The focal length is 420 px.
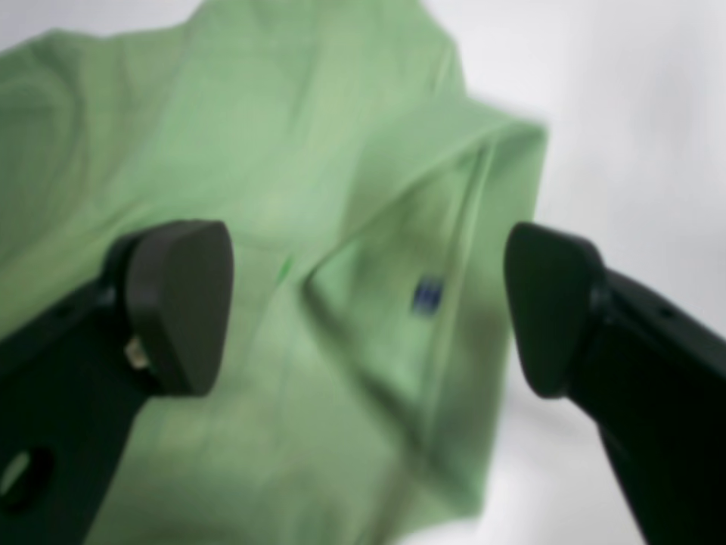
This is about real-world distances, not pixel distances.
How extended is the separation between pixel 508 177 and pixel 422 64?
9.2cm

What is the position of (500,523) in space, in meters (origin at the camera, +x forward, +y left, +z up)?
(0.172, -0.057, -0.105)

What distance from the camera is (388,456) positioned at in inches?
7.87

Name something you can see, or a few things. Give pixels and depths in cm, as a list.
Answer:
- small dark blue tag (428, 294): 20.6 cm

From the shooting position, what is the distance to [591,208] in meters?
0.189

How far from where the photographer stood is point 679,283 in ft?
0.555

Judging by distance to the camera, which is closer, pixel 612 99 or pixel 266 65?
pixel 612 99

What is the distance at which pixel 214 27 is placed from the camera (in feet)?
1.029

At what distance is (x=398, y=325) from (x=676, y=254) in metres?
0.124

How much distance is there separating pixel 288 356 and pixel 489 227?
12.4cm

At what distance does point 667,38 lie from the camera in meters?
0.196

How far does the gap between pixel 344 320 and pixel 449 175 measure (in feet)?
0.305

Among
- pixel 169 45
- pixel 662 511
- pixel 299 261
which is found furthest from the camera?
pixel 169 45

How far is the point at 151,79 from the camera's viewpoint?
12.81 inches

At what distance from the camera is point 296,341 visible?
0.224 metres

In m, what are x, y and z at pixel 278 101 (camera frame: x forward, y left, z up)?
(0.276, 0.056, 0.114)

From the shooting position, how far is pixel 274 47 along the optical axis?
290 mm
